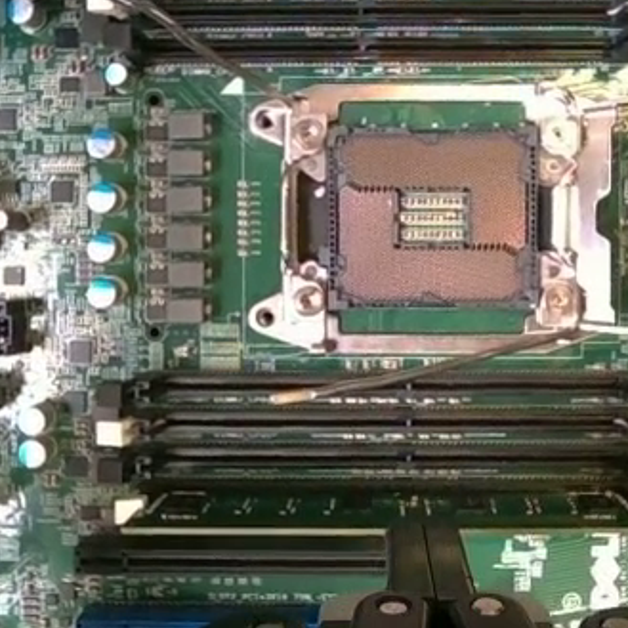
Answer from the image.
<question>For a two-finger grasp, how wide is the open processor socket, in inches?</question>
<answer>Around 3.4 inches across.</answer>
